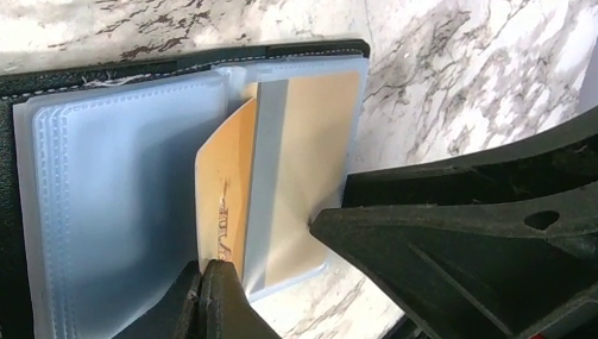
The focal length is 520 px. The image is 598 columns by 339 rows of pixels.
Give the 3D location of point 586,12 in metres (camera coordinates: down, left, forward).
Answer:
(-0.129, -0.236, 0.469)

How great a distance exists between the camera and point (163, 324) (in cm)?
9.1

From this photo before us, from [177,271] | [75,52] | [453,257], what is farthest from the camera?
[453,257]

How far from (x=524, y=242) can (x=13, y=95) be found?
156 mm

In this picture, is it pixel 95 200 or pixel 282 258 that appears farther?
pixel 282 258

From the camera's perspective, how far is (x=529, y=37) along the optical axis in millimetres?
380

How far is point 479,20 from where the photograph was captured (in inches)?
11.91

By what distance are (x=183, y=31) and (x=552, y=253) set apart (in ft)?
0.439

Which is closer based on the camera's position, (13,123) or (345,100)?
(13,123)

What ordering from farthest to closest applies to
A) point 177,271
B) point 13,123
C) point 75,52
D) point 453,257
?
point 453,257
point 177,271
point 75,52
point 13,123

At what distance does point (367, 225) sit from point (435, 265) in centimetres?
2.7

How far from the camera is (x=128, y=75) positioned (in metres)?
0.125

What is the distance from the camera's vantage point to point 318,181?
0.203 meters

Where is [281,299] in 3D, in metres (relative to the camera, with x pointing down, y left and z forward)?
(0.060, 0.009, 0.236)

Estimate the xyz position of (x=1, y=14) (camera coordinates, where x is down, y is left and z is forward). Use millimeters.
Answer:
(-33, 63, 104)

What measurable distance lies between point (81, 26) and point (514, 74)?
33.0 centimetres

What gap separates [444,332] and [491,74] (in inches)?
8.00

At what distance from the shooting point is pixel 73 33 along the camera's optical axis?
0.386 ft

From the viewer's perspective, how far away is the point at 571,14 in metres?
0.440

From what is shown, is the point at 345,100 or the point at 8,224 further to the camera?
the point at 345,100

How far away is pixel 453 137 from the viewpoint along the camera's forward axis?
33.3cm

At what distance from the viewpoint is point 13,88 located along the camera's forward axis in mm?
100

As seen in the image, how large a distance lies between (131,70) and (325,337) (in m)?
0.210
